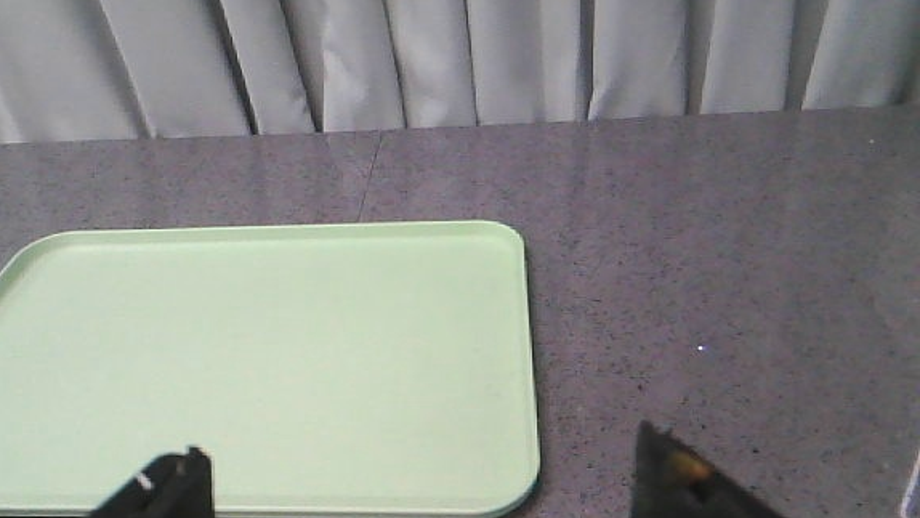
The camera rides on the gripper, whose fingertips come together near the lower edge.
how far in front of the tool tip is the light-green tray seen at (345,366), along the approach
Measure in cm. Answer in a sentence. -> Counting only the direction the gripper points, the light-green tray seen at (345,366) is ahead of the jaw tips by 33 cm.
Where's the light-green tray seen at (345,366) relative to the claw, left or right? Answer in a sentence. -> For alignment with the light-green tray seen at (345,366), the direction of travel is left.
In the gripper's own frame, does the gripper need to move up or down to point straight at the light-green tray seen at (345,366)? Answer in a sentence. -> To aim directly at the light-green tray seen at (345,366), the end effector must shift, in its own frame, down.
